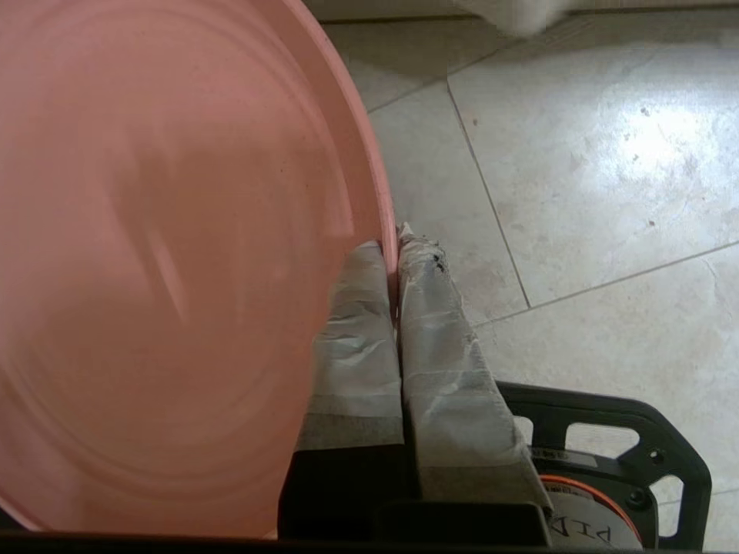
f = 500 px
The actual distance between the floor at 626,155 and the surface at 663,164 is close to 4.4cm.
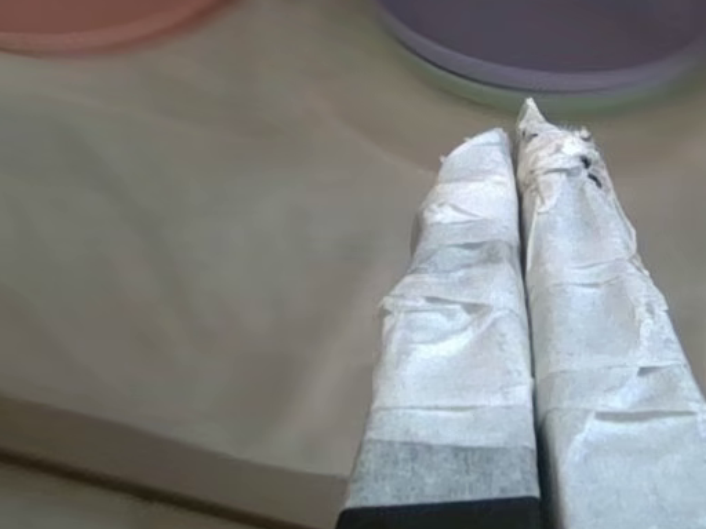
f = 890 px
The actual distance between the surface at 142,367 and the surface at 644,13 is close to 38.2cm.
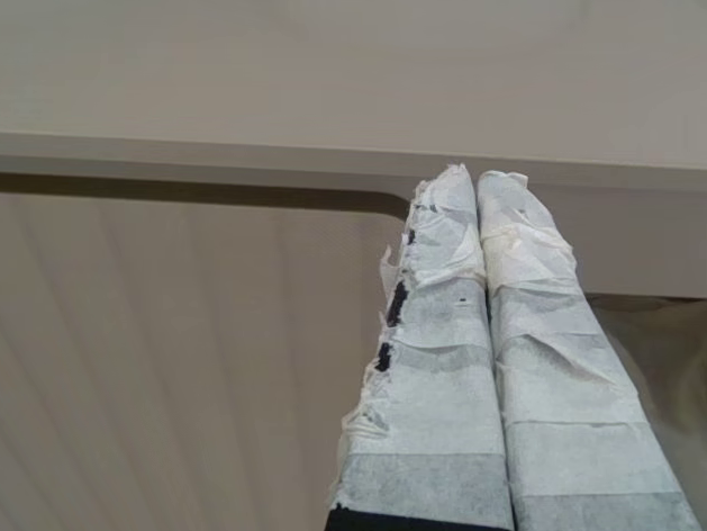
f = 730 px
The actual distance between the surface at 357,170 and the surface at 318,352 is close to 14.6cm.
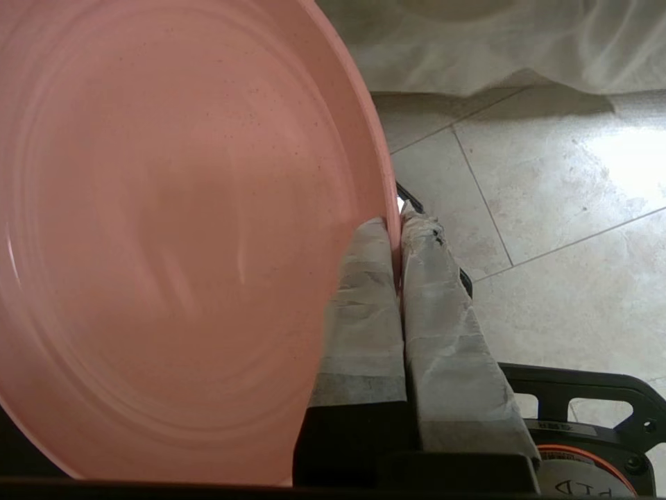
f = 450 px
The actual distance between the surface at 526,153 and the plate at 155,230 is close to 86.1cm.
